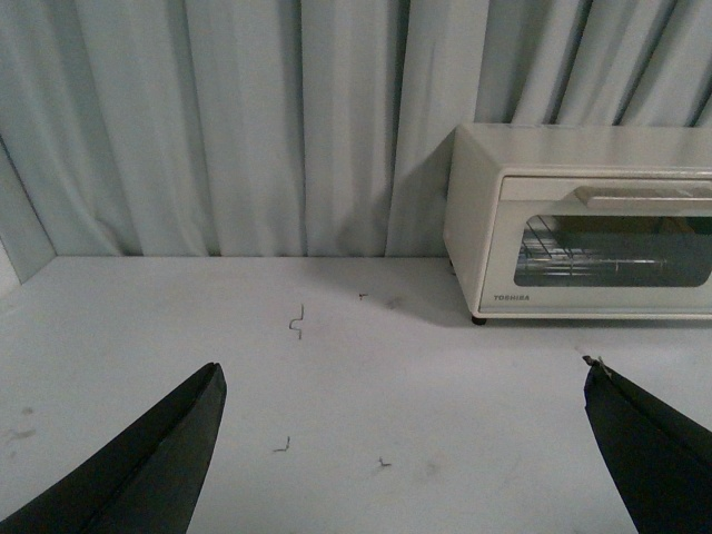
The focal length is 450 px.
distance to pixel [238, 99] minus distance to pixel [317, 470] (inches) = 6.7
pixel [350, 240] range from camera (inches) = 25.7
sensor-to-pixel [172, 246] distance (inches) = 25.1
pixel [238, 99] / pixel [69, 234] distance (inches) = 12.7
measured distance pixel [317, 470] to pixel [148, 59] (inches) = 18.7
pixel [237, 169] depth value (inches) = 22.9
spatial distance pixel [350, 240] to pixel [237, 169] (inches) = 7.3
